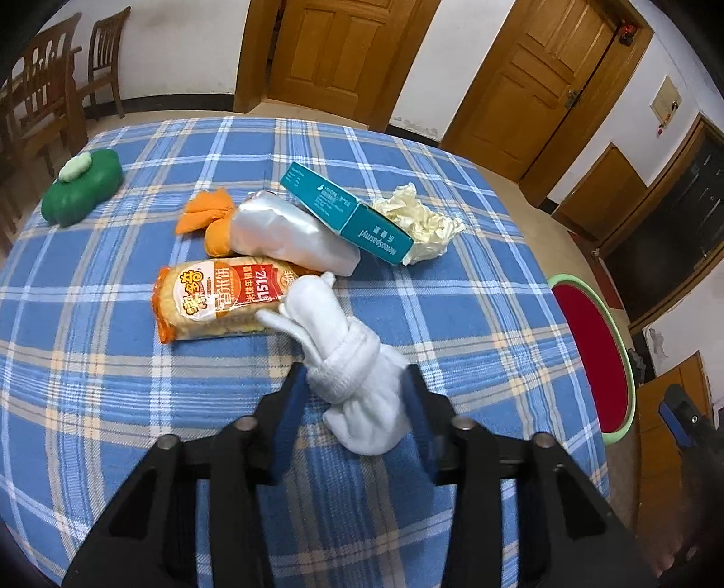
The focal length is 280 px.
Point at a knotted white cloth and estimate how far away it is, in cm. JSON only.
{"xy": [353, 370], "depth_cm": 10.1}
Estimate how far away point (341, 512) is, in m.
0.105
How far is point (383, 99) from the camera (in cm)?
134.8
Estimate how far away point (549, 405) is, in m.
0.169
